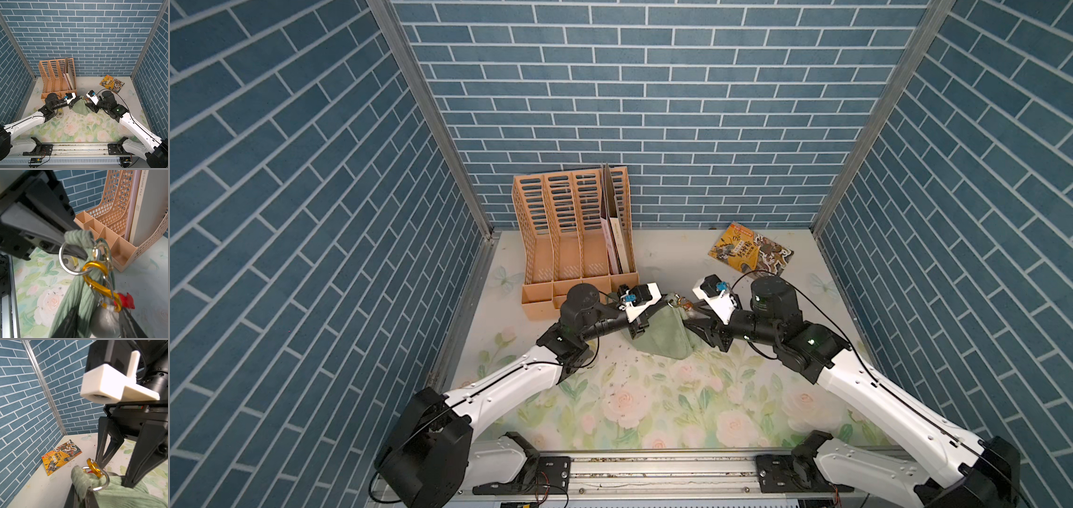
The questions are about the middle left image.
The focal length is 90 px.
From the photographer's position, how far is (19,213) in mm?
93

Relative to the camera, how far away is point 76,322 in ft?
0.275

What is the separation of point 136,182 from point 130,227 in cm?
11.9

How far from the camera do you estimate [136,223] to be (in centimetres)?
27.8

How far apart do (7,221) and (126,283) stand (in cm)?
36.5

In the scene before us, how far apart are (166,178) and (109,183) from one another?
297 mm

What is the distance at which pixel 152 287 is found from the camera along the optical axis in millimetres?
321

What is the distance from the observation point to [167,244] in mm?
424

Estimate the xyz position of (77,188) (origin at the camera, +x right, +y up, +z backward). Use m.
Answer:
(-0.037, 0.394, -0.637)

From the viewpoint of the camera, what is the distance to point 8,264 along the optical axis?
0.469m

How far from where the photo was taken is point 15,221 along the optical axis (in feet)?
0.302

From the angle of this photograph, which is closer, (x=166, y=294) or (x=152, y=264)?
(x=166, y=294)

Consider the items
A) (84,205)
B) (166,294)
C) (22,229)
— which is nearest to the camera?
(22,229)

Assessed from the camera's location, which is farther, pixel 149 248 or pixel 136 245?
pixel 149 248

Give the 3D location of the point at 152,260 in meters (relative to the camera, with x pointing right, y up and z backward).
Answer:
(0.304, -0.026, -0.388)

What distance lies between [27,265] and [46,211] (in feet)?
1.416

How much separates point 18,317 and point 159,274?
20.92 inches

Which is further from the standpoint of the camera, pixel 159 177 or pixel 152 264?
pixel 152 264

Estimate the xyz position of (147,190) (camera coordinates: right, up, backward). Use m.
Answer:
(0.164, 0.150, -0.229)

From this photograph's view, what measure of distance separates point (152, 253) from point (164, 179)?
268mm

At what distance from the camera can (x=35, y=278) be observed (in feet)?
1.356

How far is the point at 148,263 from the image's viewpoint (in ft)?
1.245

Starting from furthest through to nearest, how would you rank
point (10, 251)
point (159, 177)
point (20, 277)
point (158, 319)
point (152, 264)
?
point (20, 277)
point (152, 264)
point (158, 319)
point (159, 177)
point (10, 251)
